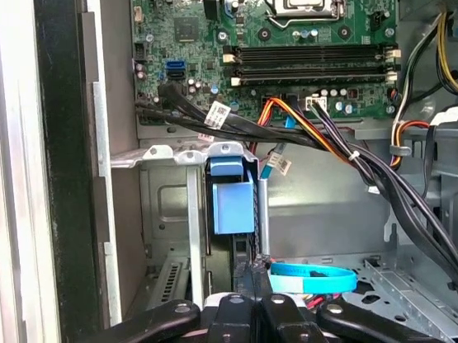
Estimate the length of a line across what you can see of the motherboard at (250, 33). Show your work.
Actual size ≈ 24.2 cm
Endpoints: (133, 33), (394, 33)
Size in pixels = 394 - 133 = 261 px
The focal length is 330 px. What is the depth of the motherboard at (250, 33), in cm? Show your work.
Distance from the camera = focal length * actual size / size in pixels = 330 * 24.2 / 261 = 30.6 cm
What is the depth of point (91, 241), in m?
0.15
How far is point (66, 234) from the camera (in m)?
0.15
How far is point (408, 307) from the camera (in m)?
0.25
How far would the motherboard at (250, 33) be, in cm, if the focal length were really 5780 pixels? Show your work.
Distance from the camera = focal length * actual size / size in pixels = 5780 * 24.2 / 261 = 535.9 cm
